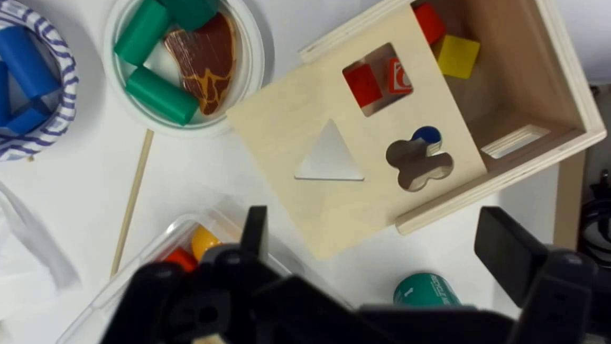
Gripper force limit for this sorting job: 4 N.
- I'd like to know the distance between pixel (83,111) and the yellow block at (458,57). (Unit: centimetres)
- Approximately 36.6cm.
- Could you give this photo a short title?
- Shape sorter and colourful blocks
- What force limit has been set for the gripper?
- The gripper force limit is set to 4 N.
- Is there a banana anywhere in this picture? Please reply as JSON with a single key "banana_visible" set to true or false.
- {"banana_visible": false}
- Can you tell if pixel (83,111) is closer to the camera than the yellow block at (458,57)?
- No.
- What is the depth value of pixel (0,141)? (Unit: centimetres)
- Approximately 37.0cm.
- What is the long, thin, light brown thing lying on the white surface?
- A thin wooden stick
- distance from pixel (198,36) to pixel (507,20)? (Unit: centimetres)
- Approximately 25.3cm.
